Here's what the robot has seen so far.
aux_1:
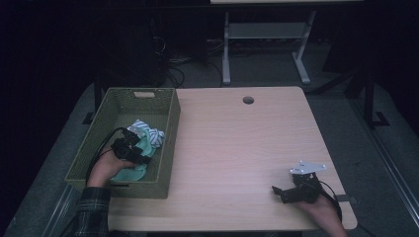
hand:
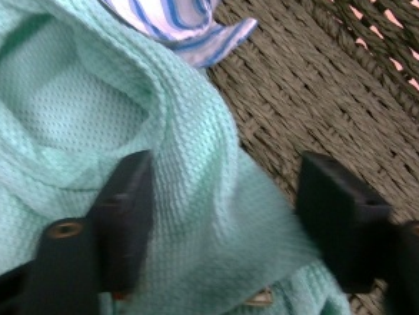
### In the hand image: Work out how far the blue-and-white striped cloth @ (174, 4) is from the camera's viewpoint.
Approx. 4 inches

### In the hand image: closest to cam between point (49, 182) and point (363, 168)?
Point (49, 182)

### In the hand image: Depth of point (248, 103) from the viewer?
Approx. 5 inches

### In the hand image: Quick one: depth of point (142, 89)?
Approx. 4 inches

